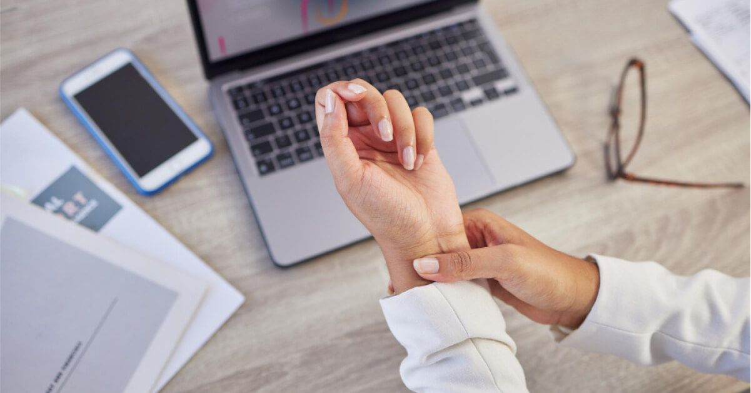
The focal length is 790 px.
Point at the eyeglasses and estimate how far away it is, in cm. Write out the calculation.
Pixel: (615, 137)
Edges: (613, 92), (665, 184)
Size in pixels = sqrt((665 - 613)^2 + (184 - 92)^2) = 106 px
Real size: about 10.3 cm
Distance from the camera = focal length * real size / size in pixels = 790 * 10.3 / 106 = 76.8 cm
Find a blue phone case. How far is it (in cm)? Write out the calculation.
Pixel: (164, 97)
Edges: (74, 74), (194, 167)
Size in pixels = sqrt((194 - 74)^2 + (167 - 74)^2) = 152 px
Real size: about 14.0 cm
Distance from the camera = focal length * real size / size in pixels = 790 * 14.0 / 152 = 72.8 cm
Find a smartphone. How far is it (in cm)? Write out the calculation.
Pixel: (135, 120)
Edges: (84, 69), (185, 173)
Size in pixels = sqrt((185 - 84)^2 + (173 - 69)^2) = 145 px
Real size: about 13.1 cm
Distance from the camera = focal length * real size / size in pixels = 790 * 13.1 / 145 = 71.4 cm
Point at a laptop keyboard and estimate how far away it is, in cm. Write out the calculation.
Pixel: (387, 67)
Edges: (240, 123), (495, 53)
Size in pixels = sqrt((495 - 240)^2 + (123 - 53)^2) = 264 px
Real size: about 25.5 cm
Distance from the camera = focal length * real size / size in pixels = 790 * 25.5 / 264 = 76.3 cm
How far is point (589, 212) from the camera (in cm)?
74.7
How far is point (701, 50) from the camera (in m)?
0.830
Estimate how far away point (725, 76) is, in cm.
81.8
